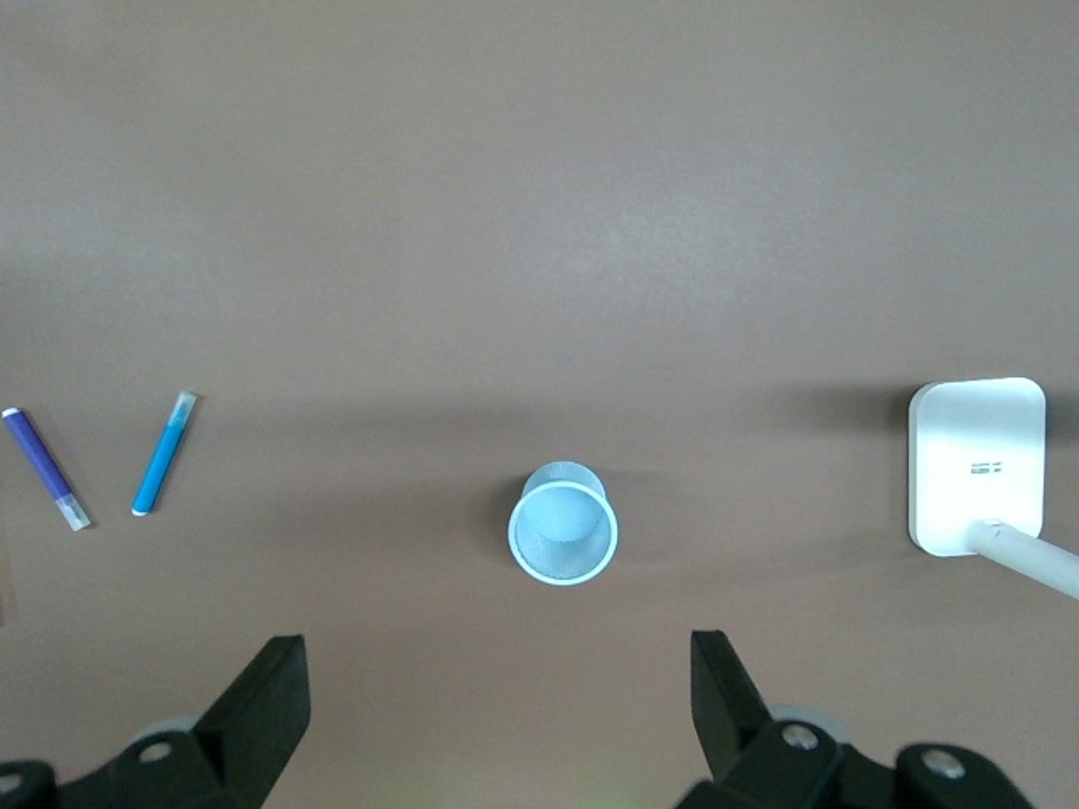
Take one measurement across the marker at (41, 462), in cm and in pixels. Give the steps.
Real span ≈ 13.3 cm
Edge pixels: (9, 408), (81, 528)
Span in the image = sqrt((81 - 9)^2 + (528 - 408)^2) = 140 px
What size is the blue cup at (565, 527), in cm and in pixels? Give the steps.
Real span ≈ 11.3 cm
Edge pixels: (541, 581), (591, 470)
Span in the image = sqrt((591 - 541)^2 + (581 - 470)^2) = 122 px
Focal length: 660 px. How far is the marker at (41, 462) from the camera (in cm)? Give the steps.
Depth = focal length * real span / span in the image = 660 * 13.3 / 140 = 62.7 cm
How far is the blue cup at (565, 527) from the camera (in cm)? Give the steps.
Depth = focal length * real span / span in the image = 660 * 11.3 / 122 = 61.1 cm
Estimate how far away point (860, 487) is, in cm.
62.8
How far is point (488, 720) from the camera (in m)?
0.670
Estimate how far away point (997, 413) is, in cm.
59.7
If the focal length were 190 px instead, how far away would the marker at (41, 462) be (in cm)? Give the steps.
Depth = focal length * real span / span in the image = 190 * 13.3 / 140 = 18.1 cm
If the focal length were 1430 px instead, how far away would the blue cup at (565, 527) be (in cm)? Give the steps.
Depth = focal length * real span / span in the image = 1430 * 11.3 / 122 = 132.5 cm
